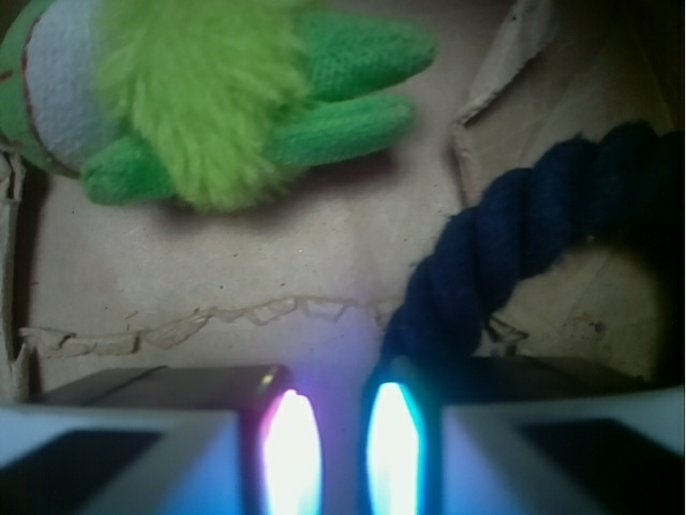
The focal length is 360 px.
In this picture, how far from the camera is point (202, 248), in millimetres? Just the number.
80
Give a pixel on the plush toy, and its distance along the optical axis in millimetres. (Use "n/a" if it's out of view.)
(215, 97), 54 mm
